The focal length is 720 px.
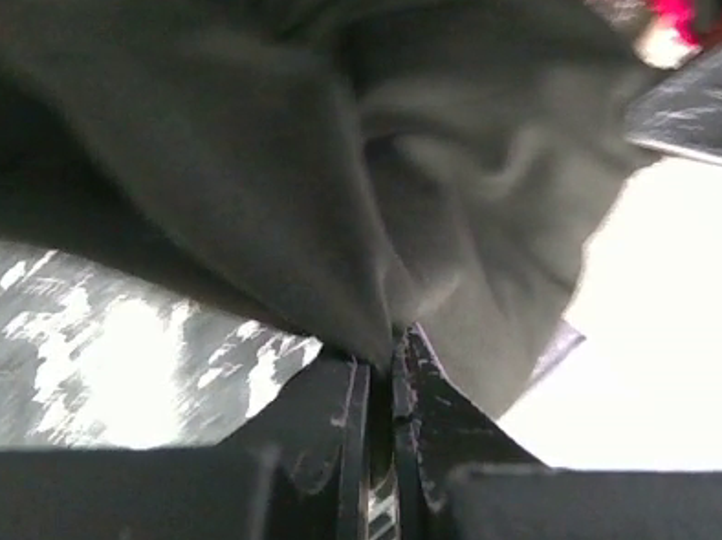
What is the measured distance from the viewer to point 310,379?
0.10 m

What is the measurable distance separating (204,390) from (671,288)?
0.62m

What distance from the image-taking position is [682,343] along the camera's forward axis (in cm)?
81.7

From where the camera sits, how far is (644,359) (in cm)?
86.2

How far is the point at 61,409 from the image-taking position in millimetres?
285

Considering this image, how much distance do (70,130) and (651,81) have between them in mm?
190

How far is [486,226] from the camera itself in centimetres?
21.5

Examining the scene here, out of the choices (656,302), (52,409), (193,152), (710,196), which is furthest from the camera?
(656,302)

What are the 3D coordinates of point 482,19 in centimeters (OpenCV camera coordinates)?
(4.1, -8.4, 23.3)

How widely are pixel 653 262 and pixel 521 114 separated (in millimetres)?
652

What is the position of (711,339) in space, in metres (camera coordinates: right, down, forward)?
(0.395, 0.078, 0.789)

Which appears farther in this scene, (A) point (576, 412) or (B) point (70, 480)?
(A) point (576, 412)

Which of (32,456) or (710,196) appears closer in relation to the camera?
(32,456)

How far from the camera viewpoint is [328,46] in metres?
0.23

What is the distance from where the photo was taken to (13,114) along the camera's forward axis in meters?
0.20

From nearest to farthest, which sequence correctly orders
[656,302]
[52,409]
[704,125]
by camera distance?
[704,125] < [52,409] < [656,302]

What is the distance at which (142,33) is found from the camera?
0.642 ft

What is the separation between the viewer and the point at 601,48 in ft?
0.76

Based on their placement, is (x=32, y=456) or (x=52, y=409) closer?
(x=32, y=456)

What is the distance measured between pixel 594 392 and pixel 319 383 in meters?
0.90

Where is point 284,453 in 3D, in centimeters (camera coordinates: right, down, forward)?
(-0.8, 1.9, 7.7)

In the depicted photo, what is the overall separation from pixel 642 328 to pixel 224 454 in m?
0.88

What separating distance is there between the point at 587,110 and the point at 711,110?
0.05 m
